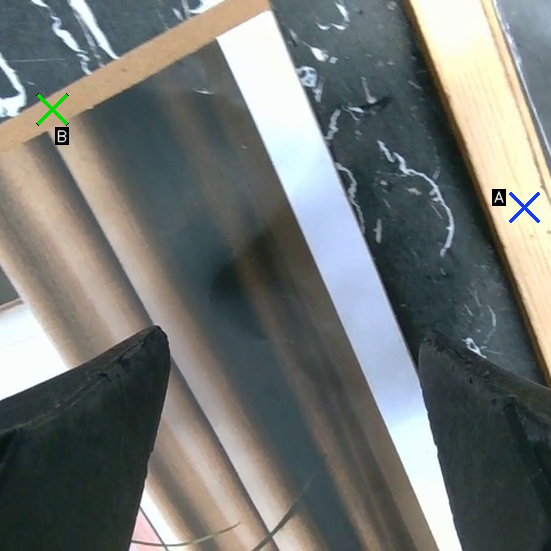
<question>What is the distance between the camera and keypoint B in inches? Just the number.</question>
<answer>6.1</answer>
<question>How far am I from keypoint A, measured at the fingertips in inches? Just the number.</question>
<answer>2.9</answer>
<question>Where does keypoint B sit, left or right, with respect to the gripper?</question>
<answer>left</answer>
